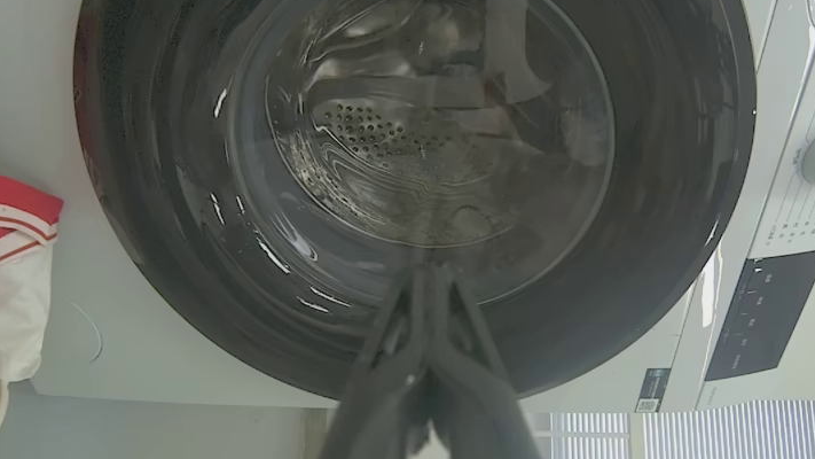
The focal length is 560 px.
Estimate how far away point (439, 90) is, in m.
0.468
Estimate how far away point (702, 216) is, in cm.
43.2
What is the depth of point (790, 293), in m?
0.533
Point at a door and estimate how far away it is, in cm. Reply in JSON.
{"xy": [180, 17], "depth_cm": 37.8}
